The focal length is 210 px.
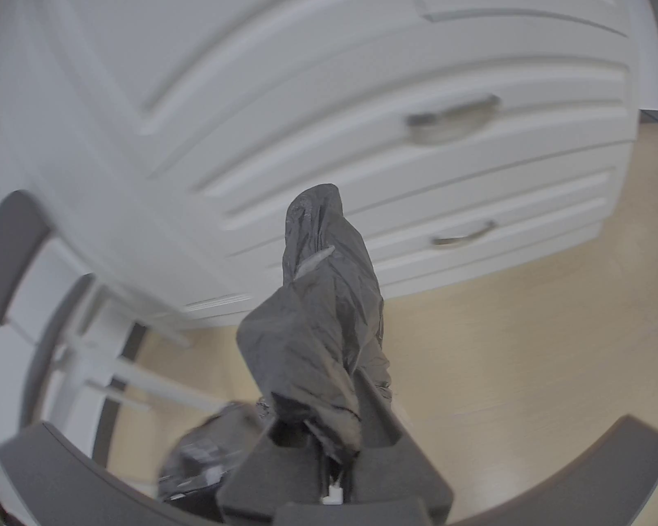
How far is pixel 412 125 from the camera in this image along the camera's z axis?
190 mm

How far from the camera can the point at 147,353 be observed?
0.76 meters

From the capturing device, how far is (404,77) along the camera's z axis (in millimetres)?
154

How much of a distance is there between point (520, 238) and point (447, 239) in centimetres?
15.7

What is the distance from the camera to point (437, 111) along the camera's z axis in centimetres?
17.6

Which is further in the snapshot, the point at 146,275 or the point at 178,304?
the point at 178,304

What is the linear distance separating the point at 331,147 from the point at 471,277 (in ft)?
1.26

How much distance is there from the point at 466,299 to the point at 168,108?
58.0 cm

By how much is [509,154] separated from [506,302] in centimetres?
29.1

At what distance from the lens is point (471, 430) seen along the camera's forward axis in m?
0.25

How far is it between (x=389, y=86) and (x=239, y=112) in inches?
6.21

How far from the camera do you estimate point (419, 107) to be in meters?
0.17

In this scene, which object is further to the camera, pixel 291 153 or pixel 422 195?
pixel 422 195

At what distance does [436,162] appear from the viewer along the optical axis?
0.22 meters

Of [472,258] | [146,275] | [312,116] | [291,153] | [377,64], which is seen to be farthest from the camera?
[146,275]

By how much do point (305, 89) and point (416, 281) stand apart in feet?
1.24

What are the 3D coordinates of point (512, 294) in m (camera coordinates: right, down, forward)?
(0.373, 0.066, 0.345)

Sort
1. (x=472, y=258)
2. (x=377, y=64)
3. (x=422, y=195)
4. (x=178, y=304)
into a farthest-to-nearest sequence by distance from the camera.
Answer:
1. (x=178, y=304)
2. (x=472, y=258)
3. (x=422, y=195)
4. (x=377, y=64)

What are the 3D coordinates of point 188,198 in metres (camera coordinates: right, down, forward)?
(-0.210, -0.094, 0.271)

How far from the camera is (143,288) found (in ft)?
1.62

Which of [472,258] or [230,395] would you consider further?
[230,395]

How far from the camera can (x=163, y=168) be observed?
23.3cm

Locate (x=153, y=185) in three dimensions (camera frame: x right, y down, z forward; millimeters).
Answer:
(-266, -115, 251)
